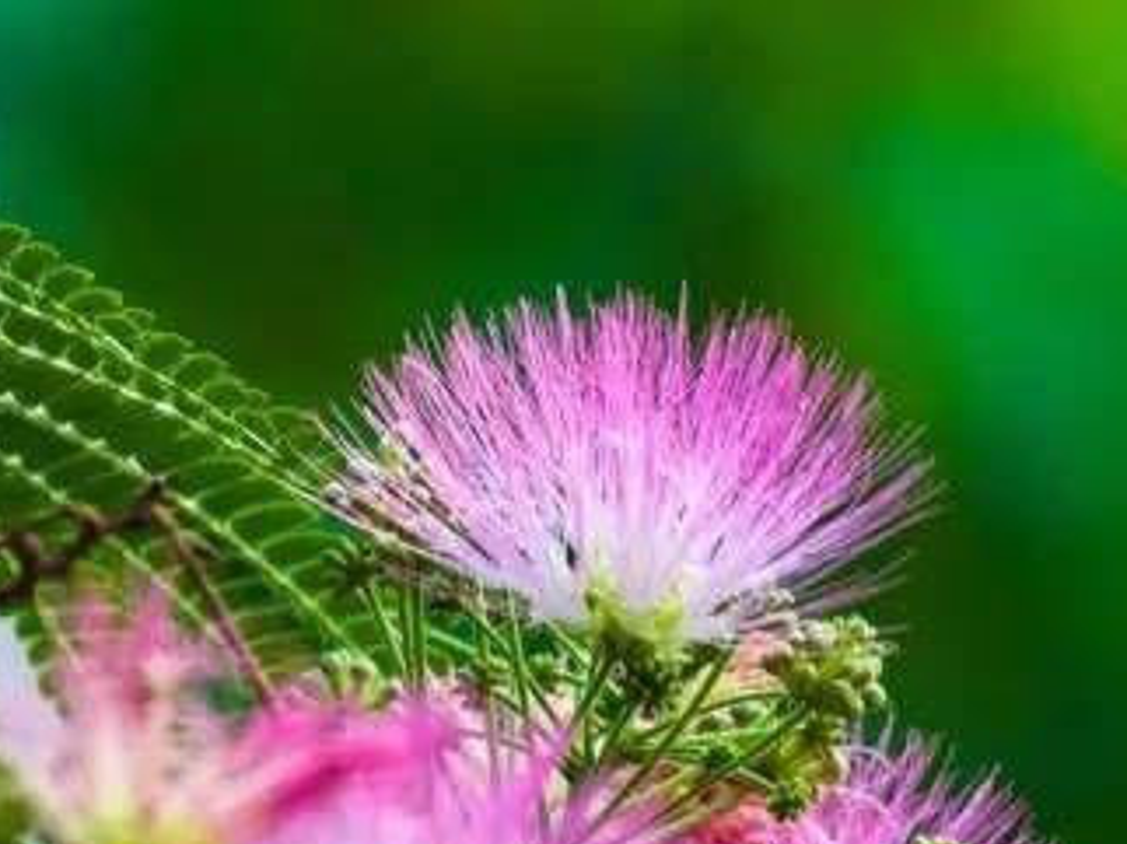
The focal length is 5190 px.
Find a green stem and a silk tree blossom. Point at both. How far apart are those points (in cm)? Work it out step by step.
Green stem: at (666, 737), depth ≈ 43.5 cm
Silk tree blossom: at (635, 471), depth ≈ 45.2 cm
Gap across the image ≈ 2.3 cm
Depth gap = 45.2 − 43.5 = 1.7 cm
Straight-line distance = √(gap across the image² + depth gap²) = √(2.3² + 1.7²) = 2.9 cm
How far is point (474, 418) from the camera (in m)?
0.459
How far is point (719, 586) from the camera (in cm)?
45.1
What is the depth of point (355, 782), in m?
0.362
